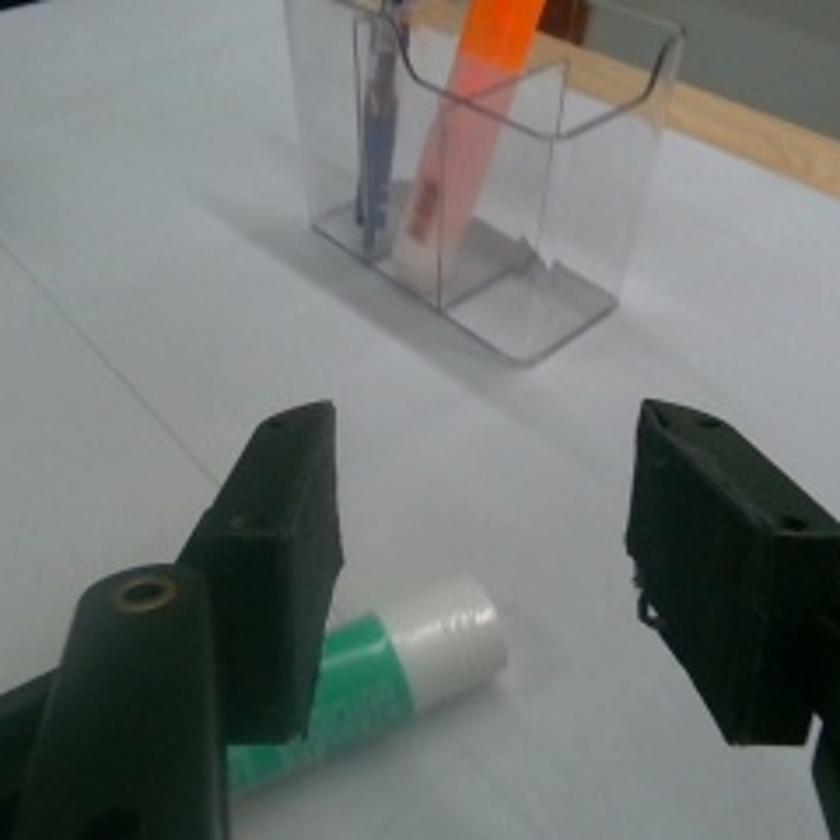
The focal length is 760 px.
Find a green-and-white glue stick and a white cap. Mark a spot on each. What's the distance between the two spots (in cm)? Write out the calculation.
Green-and-white glue stick: at (407, 656), depth ≈ 17.0 cm
White cap: at (442, 624), depth ≈ 17.5 cm
Offset in the image plane ≈ 1.0 cm
Depth offset = 17.5 − 17.0 = 0.5 cm
Total distance = √(offset in the image plane² + depth offset²) = √(1.0² + 0.5²) = 1.1 cm
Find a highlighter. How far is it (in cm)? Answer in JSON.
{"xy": [428, 257], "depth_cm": 27.4}
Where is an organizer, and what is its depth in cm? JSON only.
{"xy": [474, 162], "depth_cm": 23.0}
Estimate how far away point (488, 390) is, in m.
0.26
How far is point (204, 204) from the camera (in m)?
0.34
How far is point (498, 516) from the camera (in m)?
0.23
